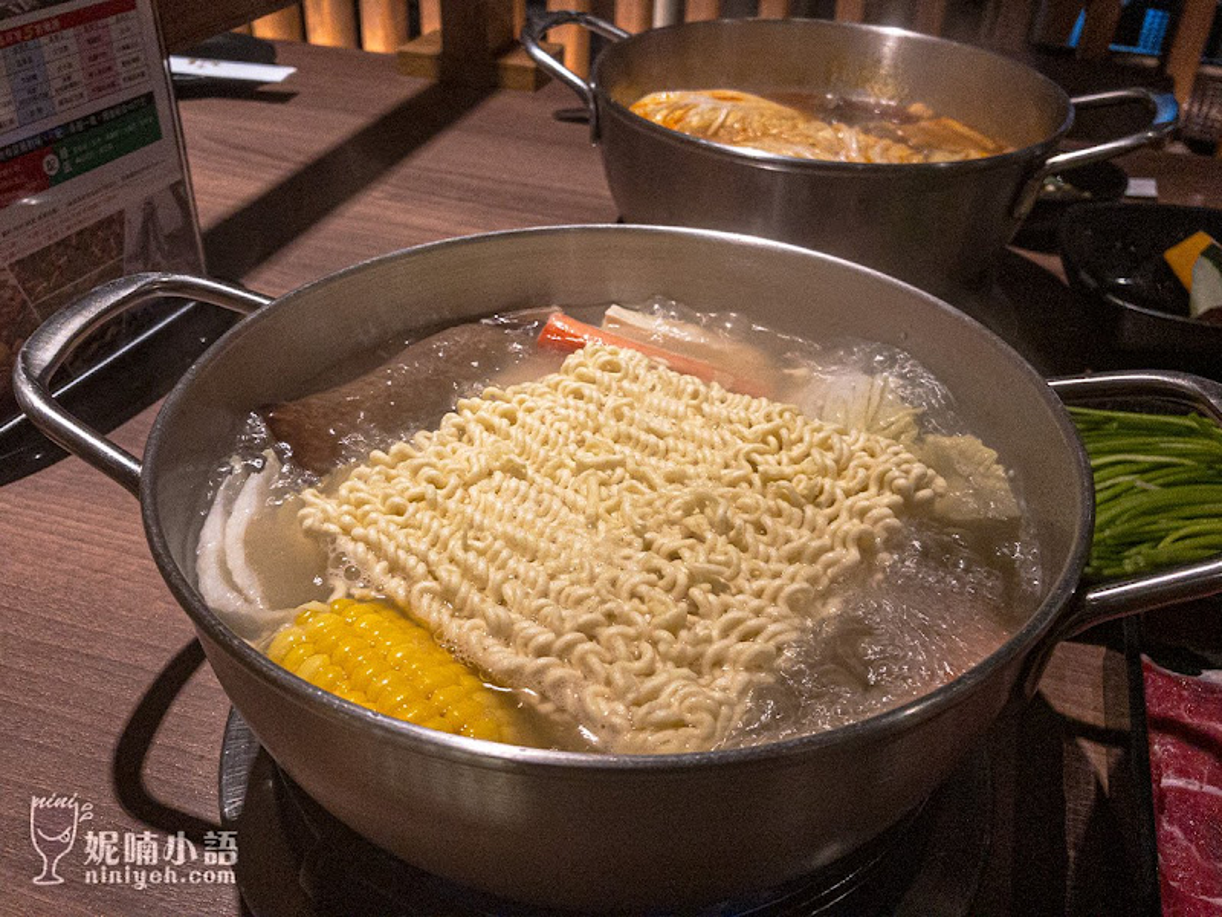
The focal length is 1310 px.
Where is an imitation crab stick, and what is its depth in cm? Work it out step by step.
Location: (585, 333)
Opposite edges: (546, 324), (766, 388)
Span in pixels = sqrt((766 - 546)^2 + (388 - 324)^2) = 229 px
Real span ≈ 7.0 cm
Depth = focal length * real span / span in pixels = 1310 * 7.0 / 229 = 40.0 cm
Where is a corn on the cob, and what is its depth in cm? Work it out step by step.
Location: (390, 670)
Opposite edges: (286, 627), (518, 725)
Span in pixels = sqrt((518 - 286)^2 + (725 - 627)^2) = 252 px
Real span ≈ 5.6 cm
Depth = focal length * real span / span in pixels = 1310 * 5.6 / 252 = 29.1 cm
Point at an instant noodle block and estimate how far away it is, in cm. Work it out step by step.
Location: (620, 541)
Opposite edges: (313, 532), (932, 500)
Span in pixels = sqrt((932 - 313)^2 + (532 - 500)^2) = 620 px
Real span ≈ 15.3 cm
Depth = focal length * real span / span in pixels = 1310 * 15.3 / 620 = 32.3 cm
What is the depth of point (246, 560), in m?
0.328
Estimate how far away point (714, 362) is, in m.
0.399
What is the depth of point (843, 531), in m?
0.325
